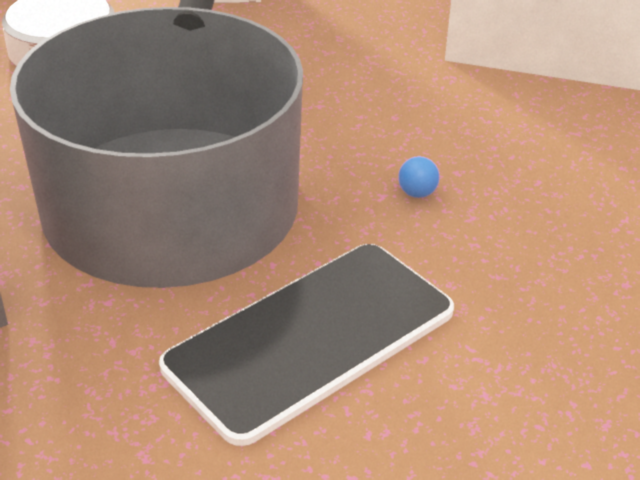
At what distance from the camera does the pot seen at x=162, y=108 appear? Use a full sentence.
From the viewpoint of this photo, the pot seen at x=162, y=108 is 71.1 centimetres away.
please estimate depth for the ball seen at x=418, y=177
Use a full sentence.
The ball seen at x=418, y=177 is at a depth of 65.4 centimetres.
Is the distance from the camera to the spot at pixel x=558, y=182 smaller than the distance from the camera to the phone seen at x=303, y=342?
Nope
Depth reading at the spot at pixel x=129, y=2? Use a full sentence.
The image puts the spot at pixel x=129, y=2 at a depth of 87.8 centimetres.
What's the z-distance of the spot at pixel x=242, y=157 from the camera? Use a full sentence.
The spot at pixel x=242, y=157 has a depth from the camera of 56.1 centimetres.
